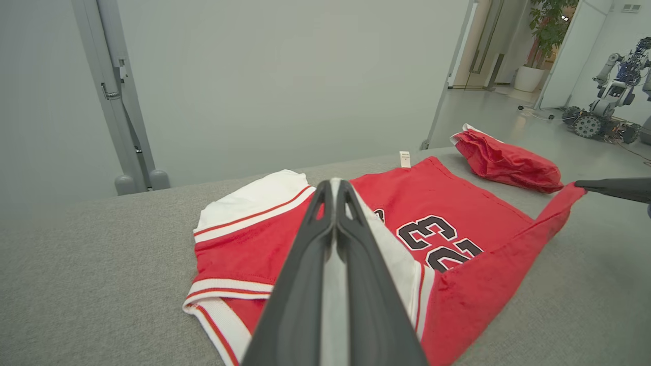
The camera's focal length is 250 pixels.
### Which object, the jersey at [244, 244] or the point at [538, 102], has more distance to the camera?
The point at [538, 102].

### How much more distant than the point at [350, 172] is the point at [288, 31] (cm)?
15.6 cm.

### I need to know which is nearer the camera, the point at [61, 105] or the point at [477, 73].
The point at [61, 105].

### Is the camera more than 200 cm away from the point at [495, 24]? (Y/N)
Y.

